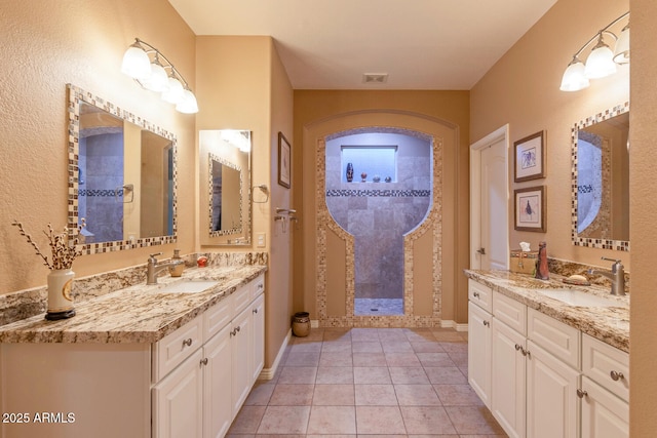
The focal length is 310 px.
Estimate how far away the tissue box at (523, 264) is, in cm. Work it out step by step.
Edges: (509, 260), (536, 260)
Actual span ≈ 18.9 cm
Apparent span = 536 − 509 = 27 px
Distance = focal length × actual span / apparent span = 310 × 18.9 / 27 = 217.0 cm
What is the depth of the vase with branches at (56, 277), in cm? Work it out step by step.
Edges: (48, 224), (48, 320)
Actual span ≈ 36.6 cm
Apparent span = 320 − 224 = 96 px
Distance = focal length × actual span / apparent span = 310 × 36.6 / 96 = 118.2 cm
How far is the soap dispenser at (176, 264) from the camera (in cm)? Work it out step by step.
Edges: (179, 249), (171, 276)
Actual span ≈ 18.4 cm
Apparent span = √((179 − 171)² + (276 − 249)²) = 28 px
Distance = focal length × actual span / apparent span = 310 × 18.4 / 28 = 203.7 cm
